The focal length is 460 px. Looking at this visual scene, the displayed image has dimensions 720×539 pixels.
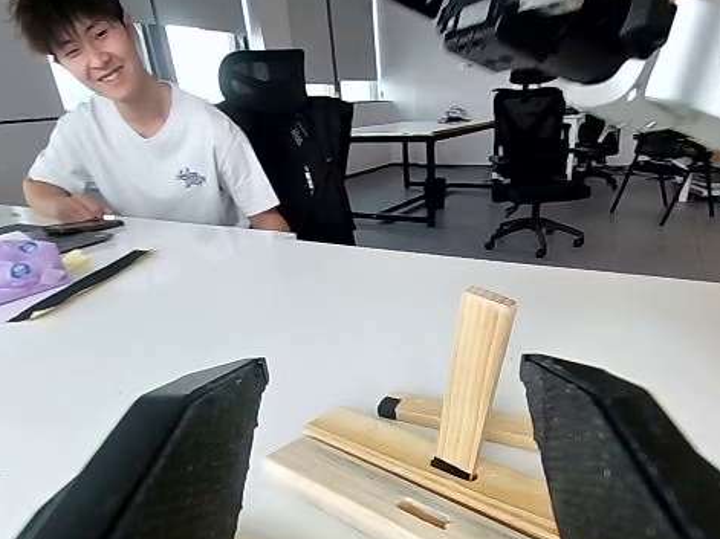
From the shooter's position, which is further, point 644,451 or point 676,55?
point 676,55

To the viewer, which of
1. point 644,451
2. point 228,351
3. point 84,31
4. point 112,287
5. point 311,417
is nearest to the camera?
point 644,451

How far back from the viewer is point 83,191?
1.13 metres

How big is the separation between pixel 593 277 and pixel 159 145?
0.94m

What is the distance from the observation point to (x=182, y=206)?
1.14 metres

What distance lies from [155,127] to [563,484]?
117.0 centimetres

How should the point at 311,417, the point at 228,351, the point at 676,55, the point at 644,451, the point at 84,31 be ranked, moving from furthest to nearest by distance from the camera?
the point at 84,31
the point at 228,351
the point at 311,417
the point at 676,55
the point at 644,451

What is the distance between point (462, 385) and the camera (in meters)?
0.24

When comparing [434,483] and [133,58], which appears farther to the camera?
[133,58]

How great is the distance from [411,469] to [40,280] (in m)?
0.61

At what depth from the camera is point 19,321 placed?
569mm

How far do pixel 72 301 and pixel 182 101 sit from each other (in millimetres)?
634

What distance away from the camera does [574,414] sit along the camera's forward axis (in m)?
0.07

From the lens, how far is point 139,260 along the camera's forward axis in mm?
789

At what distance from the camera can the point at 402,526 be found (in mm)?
225

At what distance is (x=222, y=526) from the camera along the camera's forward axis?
0.07 metres

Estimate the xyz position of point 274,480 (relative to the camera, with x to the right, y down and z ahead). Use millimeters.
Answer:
(-55, 134, 282)

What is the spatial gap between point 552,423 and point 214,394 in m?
0.06

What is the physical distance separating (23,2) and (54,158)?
0.32 m

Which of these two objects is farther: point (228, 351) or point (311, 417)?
point (228, 351)

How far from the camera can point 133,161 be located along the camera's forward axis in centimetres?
110.1

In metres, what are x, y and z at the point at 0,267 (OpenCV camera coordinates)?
(-0.464, 0.001, 0.627)

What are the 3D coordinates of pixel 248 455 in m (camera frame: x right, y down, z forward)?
(-0.022, 0.037, 0.089)
